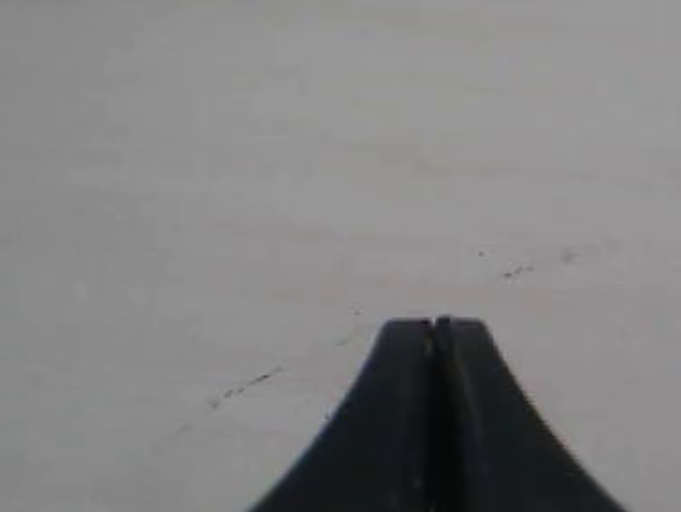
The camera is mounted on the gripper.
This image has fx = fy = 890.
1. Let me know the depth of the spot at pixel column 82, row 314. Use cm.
37.5 cm
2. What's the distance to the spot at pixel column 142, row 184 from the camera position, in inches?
17.2 in
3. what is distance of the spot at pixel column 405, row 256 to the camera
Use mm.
387 mm
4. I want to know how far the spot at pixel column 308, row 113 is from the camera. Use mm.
475 mm
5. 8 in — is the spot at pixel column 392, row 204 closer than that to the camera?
No
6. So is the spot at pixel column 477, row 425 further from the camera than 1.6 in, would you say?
Yes
